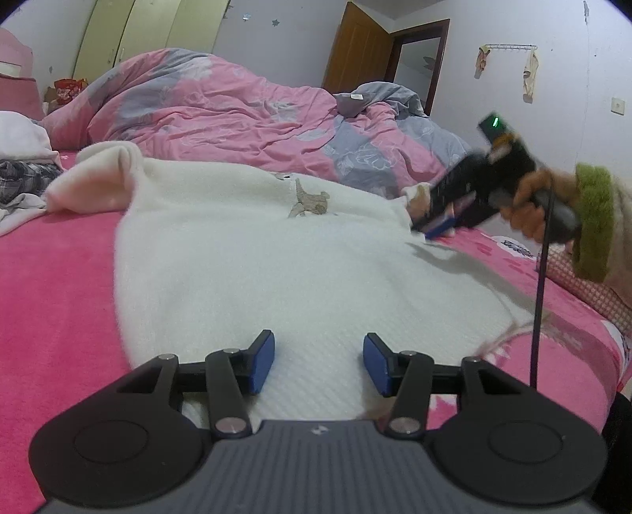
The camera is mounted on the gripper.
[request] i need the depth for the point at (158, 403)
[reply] 6.2 centimeters
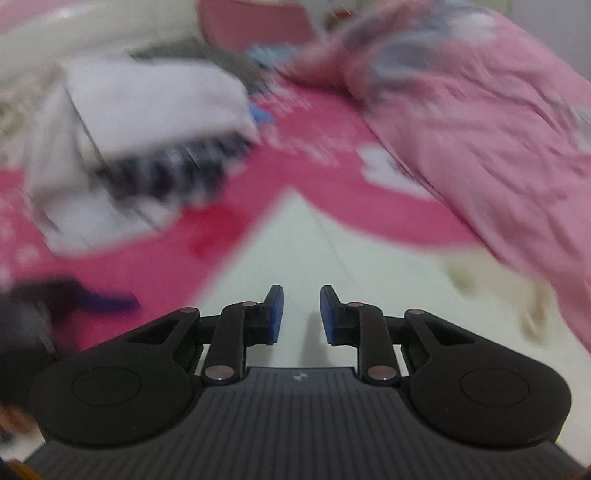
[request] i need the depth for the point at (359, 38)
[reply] 59.9 centimeters
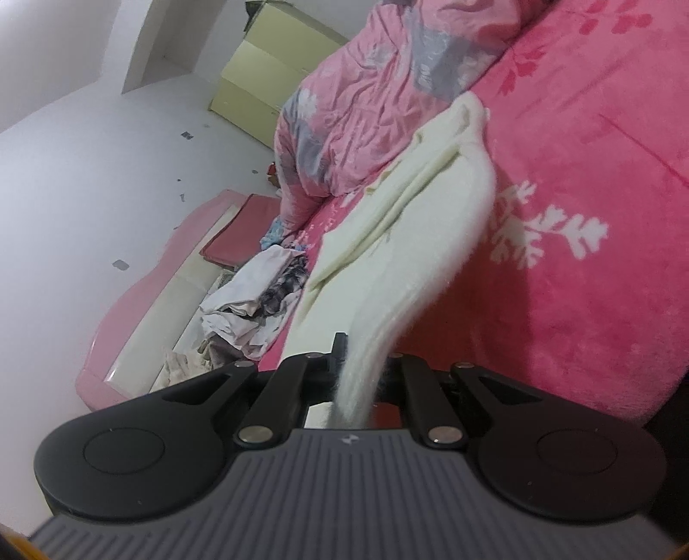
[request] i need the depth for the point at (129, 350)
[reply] 109.4 centimeters
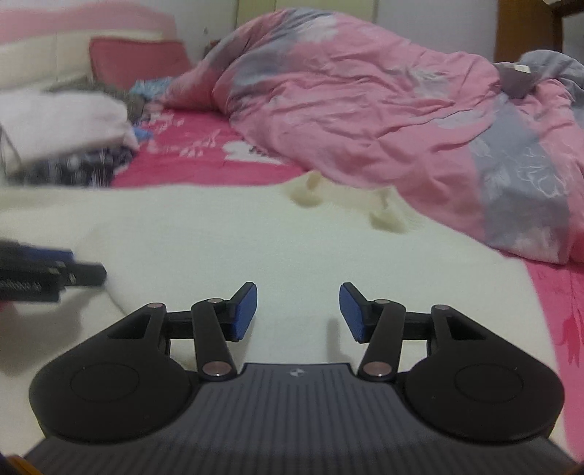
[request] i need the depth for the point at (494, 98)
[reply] 42.9 centimeters
